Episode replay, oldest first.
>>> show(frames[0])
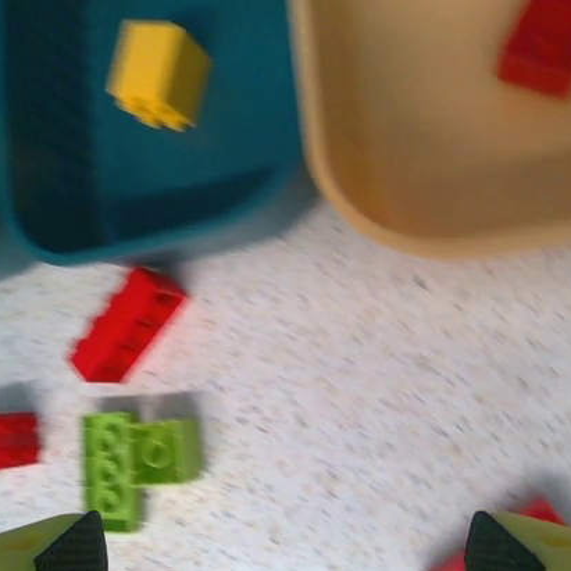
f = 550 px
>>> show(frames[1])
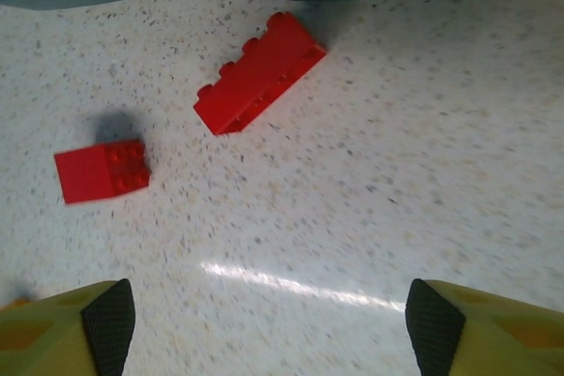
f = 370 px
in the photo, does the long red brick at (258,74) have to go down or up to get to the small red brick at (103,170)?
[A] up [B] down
[B] down
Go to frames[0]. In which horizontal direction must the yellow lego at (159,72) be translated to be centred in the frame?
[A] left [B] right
[B] right
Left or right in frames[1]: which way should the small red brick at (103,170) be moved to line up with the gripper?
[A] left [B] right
[B] right
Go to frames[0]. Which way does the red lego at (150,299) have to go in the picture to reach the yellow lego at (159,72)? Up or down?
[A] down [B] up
[B] up
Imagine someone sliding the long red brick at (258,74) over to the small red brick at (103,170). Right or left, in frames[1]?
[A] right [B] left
[B] left
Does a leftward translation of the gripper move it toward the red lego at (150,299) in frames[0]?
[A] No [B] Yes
[B] Yes
